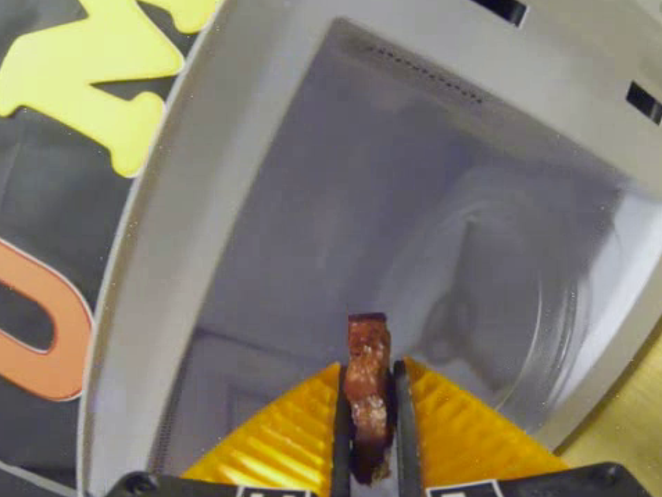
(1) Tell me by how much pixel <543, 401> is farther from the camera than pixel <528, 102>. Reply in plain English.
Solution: The depth gap between pixel <528, 102> and the farther pixel <543, 401> is 86 mm.
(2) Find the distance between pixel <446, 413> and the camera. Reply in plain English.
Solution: In camera coordinates, pixel <446, 413> has a depth of 106 mm.
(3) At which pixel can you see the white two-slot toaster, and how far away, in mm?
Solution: I'd need a view that shows the white two-slot toaster, and this one doesn't.
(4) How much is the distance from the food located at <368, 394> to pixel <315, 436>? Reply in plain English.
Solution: The actual distance between the food located at <368, 394> and pixel <315, 436> is close to 22 mm.
